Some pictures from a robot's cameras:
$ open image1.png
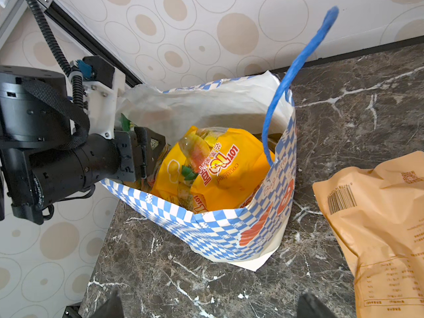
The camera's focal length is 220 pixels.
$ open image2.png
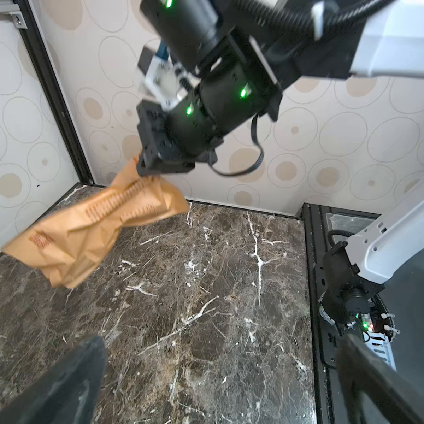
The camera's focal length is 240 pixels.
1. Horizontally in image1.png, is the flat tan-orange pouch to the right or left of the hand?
Right.
